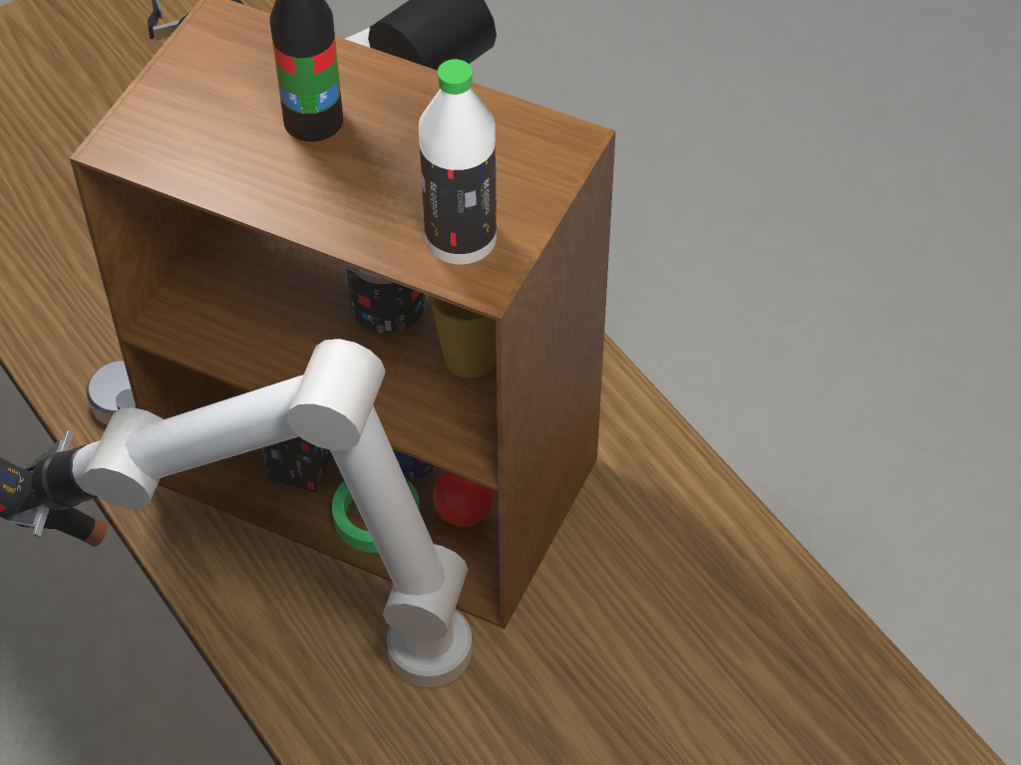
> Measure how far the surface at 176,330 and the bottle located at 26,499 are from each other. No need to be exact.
0.3m.
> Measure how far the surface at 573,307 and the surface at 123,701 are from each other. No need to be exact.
1.4m.
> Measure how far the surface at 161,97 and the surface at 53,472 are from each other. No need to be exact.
0.4m.
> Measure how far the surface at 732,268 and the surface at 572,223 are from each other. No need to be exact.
1.8m.
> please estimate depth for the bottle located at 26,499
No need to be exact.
2.2m.
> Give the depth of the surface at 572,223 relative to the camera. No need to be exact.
2.0m.
